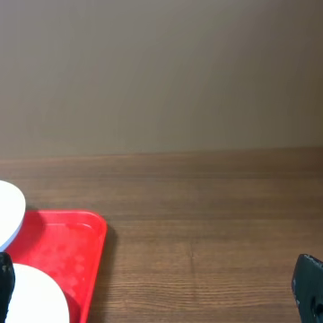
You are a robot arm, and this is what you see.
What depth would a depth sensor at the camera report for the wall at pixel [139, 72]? 0.557 meters
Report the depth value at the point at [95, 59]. 0.542 meters
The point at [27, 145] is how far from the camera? 0.606 meters
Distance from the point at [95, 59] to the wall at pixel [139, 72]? 0.085 meters
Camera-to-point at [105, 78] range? 0.558 meters
